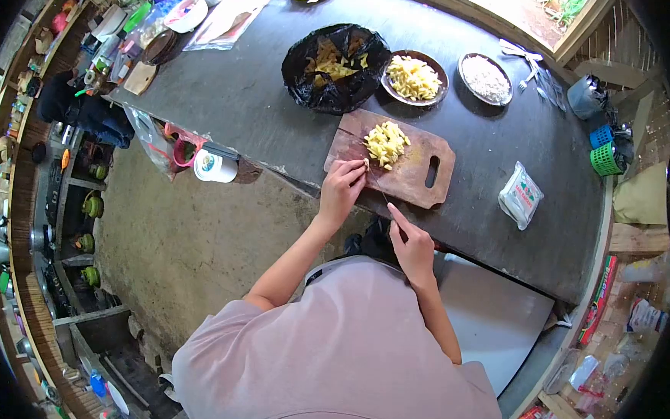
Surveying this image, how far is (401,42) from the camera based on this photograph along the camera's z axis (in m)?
0.55

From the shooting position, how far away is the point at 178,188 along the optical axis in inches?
62.93

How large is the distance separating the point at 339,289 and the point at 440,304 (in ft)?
0.70

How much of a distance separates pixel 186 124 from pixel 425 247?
76.0 centimetres

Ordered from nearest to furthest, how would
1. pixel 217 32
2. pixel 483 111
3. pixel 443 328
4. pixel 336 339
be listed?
pixel 336 339
pixel 443 328
pixel 483 111
pixel 217 32

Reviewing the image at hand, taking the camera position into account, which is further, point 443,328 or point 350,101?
point 350,101

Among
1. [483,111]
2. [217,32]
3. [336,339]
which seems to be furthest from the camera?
[217,32]

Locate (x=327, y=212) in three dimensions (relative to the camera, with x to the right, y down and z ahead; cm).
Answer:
(-1.6, 0.5, 48.2)

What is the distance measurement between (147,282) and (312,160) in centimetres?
217.0

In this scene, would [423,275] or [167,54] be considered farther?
[167,54]

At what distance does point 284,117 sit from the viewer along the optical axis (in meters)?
0.56

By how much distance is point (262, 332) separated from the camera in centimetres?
25.6

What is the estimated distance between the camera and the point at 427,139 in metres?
0.52

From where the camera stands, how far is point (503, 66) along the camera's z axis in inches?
19.73

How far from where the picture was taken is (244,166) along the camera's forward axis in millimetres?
1530

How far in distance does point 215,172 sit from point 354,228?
0.96 meters

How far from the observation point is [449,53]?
0.53 meters

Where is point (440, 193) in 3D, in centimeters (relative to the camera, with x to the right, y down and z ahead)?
(24.5, -3.6, 50.5)

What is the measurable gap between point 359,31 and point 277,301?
2.066 ft

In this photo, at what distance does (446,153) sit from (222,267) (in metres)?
1.63

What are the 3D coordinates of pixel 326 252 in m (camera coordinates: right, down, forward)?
(-0.053, 0.270, 1.446)

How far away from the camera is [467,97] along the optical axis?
509 mm
